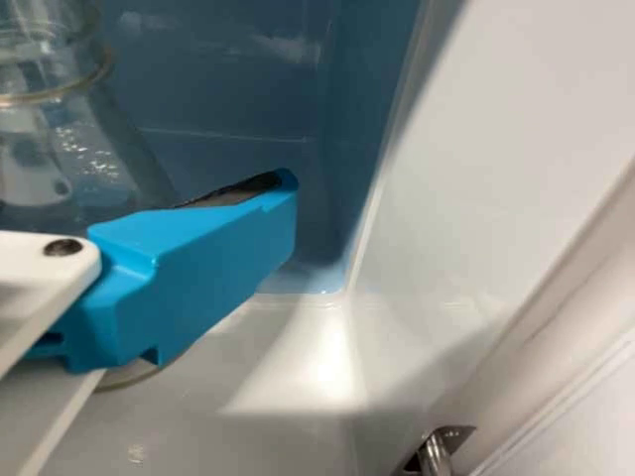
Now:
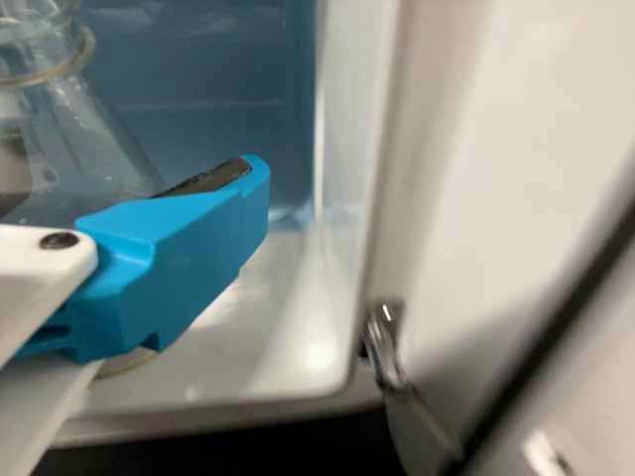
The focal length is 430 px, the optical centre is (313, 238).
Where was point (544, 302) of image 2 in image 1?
out of view
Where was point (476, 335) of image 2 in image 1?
out of view
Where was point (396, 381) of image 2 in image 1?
out of view
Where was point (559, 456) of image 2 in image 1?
out of view
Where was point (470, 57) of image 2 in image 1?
out of view
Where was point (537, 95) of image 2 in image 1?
out of view
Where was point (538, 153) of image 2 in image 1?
out of view
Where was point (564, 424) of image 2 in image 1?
out of view
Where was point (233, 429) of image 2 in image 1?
out of view
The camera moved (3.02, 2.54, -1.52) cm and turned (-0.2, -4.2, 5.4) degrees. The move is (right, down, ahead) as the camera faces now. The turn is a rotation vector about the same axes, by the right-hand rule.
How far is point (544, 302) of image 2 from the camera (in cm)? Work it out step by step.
In image 1: out of view, so can't triangulate
Depth by eye ≈ 7.4 cm
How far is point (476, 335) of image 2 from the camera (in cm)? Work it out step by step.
In image 1: out of view, so can't triangulate
Depth by eye ≈ 9.3 cm
